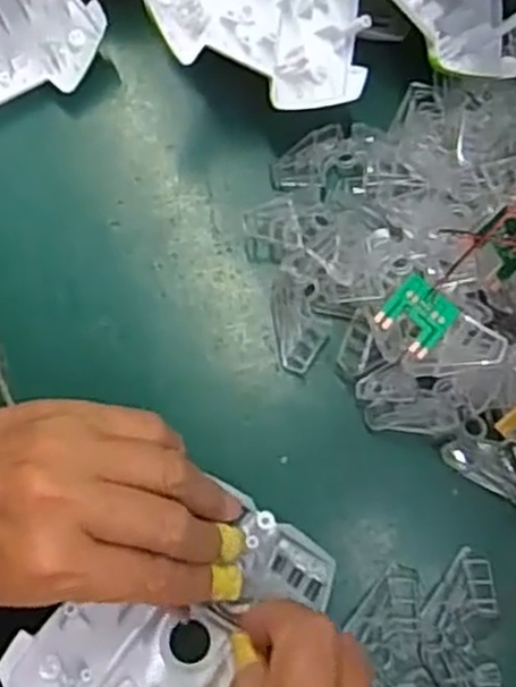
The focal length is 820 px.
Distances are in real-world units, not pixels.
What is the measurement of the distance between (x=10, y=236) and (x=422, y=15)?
205mm

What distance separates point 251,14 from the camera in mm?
342

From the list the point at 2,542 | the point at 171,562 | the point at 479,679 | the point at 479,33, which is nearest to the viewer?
the point at 2,542

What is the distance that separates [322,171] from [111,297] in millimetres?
111

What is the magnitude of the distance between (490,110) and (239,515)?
0.678ft

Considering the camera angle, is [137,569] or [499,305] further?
[499,305]

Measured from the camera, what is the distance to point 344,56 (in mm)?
352

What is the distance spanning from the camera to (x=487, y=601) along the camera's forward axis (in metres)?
0.33

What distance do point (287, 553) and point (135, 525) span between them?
79 millimetres

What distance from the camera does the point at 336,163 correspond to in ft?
1.20

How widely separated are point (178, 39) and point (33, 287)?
12.5 cm

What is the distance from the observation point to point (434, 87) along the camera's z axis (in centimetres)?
36.6

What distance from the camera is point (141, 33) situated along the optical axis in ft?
1.30

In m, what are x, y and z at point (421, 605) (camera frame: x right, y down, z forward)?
(0.064, 0.102, 0.329)

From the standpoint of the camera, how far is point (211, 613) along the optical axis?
323 mm

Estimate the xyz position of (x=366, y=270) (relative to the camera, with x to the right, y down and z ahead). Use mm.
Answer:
(46, -31, 346)

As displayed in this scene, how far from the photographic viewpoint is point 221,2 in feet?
1.10

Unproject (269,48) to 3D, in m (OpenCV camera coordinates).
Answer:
(0.005, -0.126, 0.340)

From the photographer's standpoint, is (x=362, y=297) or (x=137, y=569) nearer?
(x=137, y=569)

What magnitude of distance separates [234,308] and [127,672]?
0.491 ft

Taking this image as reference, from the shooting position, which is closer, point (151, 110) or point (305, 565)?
point (305, 565)

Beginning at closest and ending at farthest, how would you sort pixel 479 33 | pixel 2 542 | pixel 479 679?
pixel 2 542, pixel 479 679, pixel 479 33

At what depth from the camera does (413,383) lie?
1.111ft
